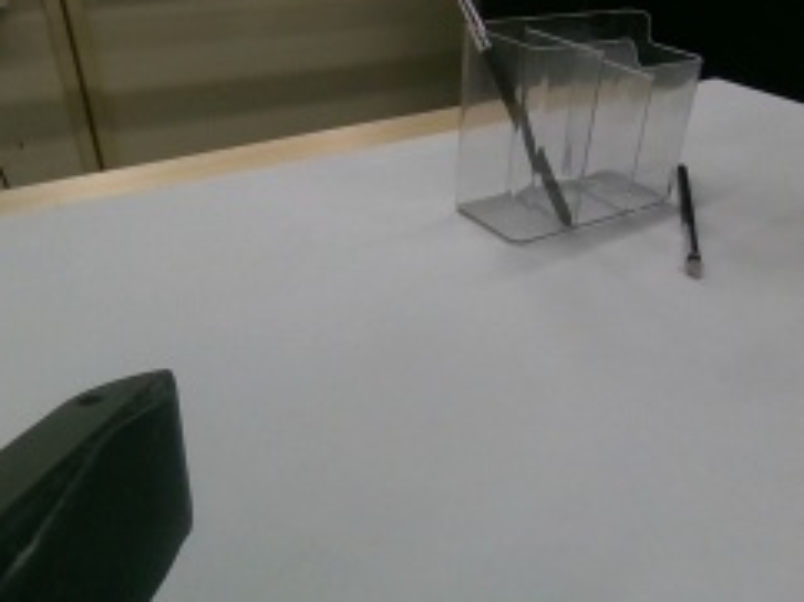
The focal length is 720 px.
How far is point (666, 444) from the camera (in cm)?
26.1
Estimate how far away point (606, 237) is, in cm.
39.9
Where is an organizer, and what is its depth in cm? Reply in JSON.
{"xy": [606, 84], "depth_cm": 36.0}
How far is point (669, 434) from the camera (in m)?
0.266
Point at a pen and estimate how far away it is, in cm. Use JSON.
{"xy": [682, 181], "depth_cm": 46.4}
